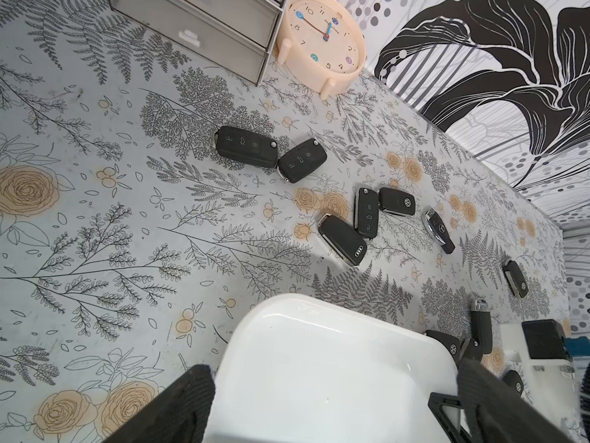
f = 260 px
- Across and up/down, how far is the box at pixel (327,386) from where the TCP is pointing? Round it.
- 0cm to the left, then 18cm down
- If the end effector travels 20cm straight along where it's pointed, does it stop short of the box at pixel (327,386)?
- no
